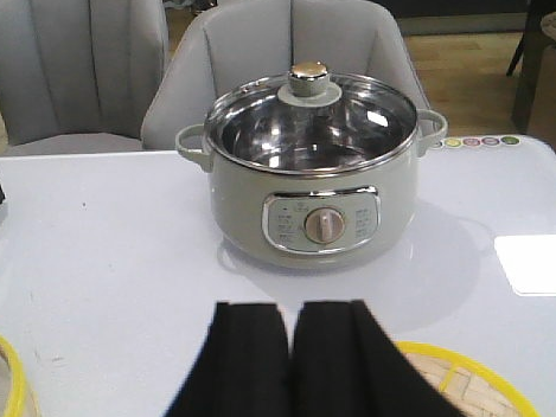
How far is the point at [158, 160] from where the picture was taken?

I'd say 86.8 cm.

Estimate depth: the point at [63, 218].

Estimated at 76.4 cm.

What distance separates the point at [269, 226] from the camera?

The depth is 59.7 cm.

